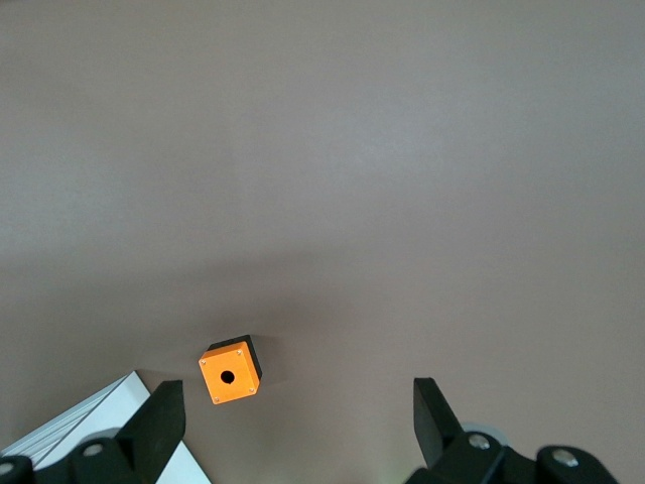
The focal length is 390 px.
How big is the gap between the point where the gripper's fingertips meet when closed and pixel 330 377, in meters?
0.54

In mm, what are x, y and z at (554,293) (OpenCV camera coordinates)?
(383, 84, 645)

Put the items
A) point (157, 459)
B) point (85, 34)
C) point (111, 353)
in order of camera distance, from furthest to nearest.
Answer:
point (111, 353)
point (85, 34)
point (157, 459)

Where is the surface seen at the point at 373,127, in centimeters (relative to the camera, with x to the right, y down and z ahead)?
(7.6, -18.2, 61.0)

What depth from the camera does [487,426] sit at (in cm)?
68.2

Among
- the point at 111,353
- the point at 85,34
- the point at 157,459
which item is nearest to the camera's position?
the point at 157,459

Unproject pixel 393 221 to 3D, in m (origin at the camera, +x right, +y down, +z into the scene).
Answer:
(0.111, -0.036, 0.632)

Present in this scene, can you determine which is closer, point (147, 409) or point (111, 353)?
point (147, 409)

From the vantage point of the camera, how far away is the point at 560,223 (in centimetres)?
62.7

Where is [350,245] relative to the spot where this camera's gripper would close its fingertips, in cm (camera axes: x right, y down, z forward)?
(5.2, -5.7, 47.5)

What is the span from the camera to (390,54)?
593 millimetres

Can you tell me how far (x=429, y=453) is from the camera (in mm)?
133

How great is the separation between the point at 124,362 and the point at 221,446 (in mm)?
228

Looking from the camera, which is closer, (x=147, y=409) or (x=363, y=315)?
(x=147, y=409)

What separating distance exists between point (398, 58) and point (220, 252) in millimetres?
416

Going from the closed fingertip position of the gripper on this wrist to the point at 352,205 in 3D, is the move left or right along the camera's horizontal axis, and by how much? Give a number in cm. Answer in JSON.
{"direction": "right", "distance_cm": 5.5}

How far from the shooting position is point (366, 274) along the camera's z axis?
64.6 centimetres

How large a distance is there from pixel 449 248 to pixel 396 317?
14.4cm

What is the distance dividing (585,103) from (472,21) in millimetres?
216

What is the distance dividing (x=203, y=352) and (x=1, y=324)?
1.157 feet

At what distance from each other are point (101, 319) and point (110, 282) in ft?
0.22

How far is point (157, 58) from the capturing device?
1.971 feet

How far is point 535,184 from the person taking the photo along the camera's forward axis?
2.029ft

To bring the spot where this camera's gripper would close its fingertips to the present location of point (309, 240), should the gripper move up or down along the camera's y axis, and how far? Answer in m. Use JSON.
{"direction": "up", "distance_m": 0.065}

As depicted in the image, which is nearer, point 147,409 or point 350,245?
point 147,409

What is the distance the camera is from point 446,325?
656 millimetres

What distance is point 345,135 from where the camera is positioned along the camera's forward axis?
61.3cm
